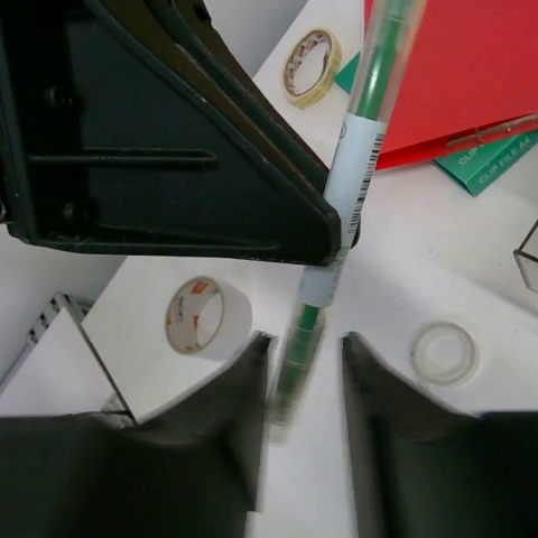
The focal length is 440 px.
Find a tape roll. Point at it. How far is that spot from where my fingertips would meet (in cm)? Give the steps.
Where the fingertips would meet: pixel (304, 341), depth ≈ 14.9 cm
Tape roll: pixel (306, 98), depth ≈ 52.2 cm
Ahead = object depth - fingertip depth = 52.2 - 14.9 = 37.3 cm
Right of the fingertips ≈ -0.3 cm
Down from the fingertips ≈ -23.0 cm
Total distance = √(ahead² + right² + down²) = √(37.3² + (-0.3)² + (-23.0)²) = 43.8 cm
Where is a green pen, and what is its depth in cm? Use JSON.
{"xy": [345, 173], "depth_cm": 10.3}
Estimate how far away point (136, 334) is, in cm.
56.1
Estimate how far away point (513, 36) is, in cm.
38.9
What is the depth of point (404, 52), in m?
0.092
